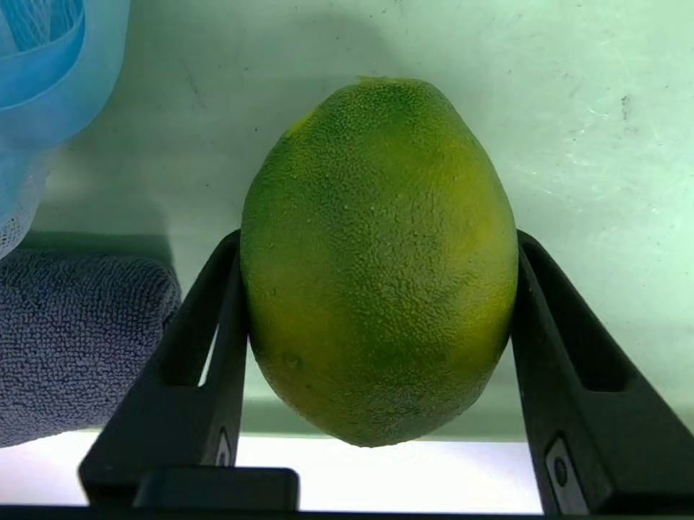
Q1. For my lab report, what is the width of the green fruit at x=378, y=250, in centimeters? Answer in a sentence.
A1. To fit around the green fruit at x=378, y=250, the fingers should spread 5.7 centimeters.

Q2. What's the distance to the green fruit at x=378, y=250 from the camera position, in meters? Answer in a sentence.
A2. The green fruit at x=378, y=250 appears at a camera distance of 0.085 meters.

